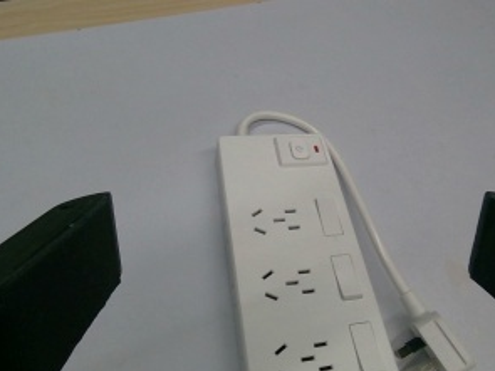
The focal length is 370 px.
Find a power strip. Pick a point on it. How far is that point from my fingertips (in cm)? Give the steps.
Where the fingertips would meet: at (302, 208), depth ≈ 11.2 cm
Power strip: at (316, 348), depth ≈ 20.6 cm
Ahead = object depth − fingertip depth = 20.6 − 11.2 = 9.4 cm
Right of the fingertips ≈ 1.6 cm
Down from the fingertips ≈ 8.1 cm
Total distance = √(ahead² + right² + down²) = √(9.4² + 1.6² + 8.1²) = 12.5 cm
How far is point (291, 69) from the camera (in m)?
0.37
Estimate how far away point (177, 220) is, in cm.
26.3
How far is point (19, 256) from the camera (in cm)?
6.4
